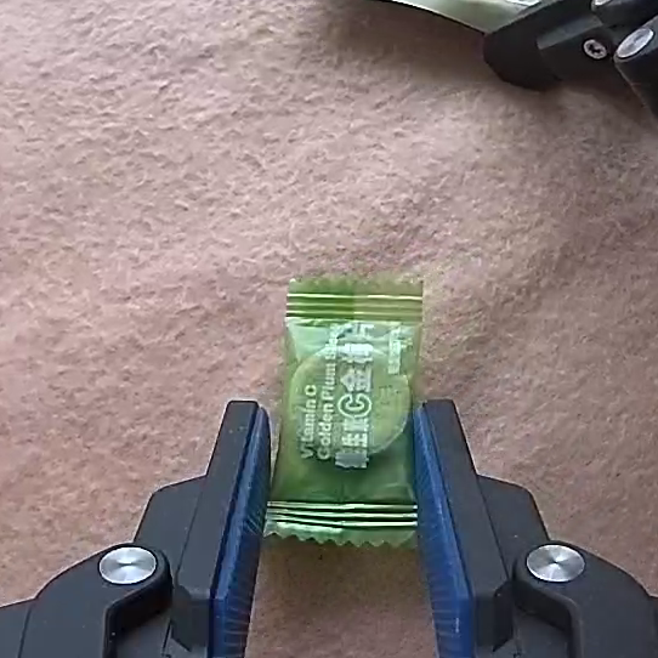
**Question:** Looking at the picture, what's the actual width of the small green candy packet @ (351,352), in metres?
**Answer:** 0.021 metres.

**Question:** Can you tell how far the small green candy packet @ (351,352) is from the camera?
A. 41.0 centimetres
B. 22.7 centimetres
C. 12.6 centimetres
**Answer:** C.

